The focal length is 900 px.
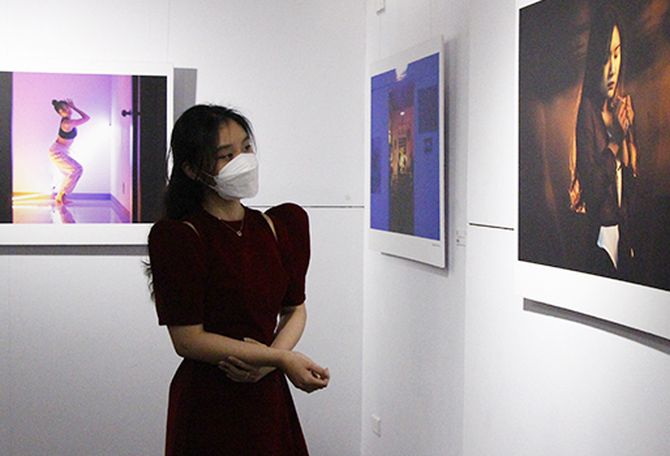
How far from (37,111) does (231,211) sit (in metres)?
2.48

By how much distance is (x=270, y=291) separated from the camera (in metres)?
2.42

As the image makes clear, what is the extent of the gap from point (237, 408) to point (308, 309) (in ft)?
8.39

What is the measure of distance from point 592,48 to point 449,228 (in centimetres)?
144

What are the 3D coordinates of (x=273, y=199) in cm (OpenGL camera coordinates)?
(-34, 15, -486)

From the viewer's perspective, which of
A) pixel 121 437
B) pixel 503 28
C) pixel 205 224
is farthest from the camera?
pixel 121 437

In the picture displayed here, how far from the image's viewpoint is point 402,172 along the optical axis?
4098 mm

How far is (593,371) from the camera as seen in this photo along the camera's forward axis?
2.30m

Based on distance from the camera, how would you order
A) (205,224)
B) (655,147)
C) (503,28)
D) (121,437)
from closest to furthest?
(655,147) < (205,224) < (503,28) < (121,437)

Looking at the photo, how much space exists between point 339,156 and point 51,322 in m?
1.77

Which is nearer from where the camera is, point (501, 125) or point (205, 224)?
point (205, 224)

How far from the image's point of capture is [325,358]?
4.95 meters

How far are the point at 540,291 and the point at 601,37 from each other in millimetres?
735

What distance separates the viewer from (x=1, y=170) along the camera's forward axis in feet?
14.9

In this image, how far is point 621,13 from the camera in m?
2.11

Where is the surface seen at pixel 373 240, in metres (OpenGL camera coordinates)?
(0.20, -0.06, -4.62)

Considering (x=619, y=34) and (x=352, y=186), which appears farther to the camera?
(x=352, y=186)

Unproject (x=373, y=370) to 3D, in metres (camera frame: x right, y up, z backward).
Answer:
(0.20, -0.76, -4.75)

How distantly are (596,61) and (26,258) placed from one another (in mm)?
3313

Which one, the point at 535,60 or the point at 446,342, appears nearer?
the point at 535,60

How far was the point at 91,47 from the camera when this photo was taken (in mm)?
4661

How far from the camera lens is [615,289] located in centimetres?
213

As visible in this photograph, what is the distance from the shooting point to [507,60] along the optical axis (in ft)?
9.26
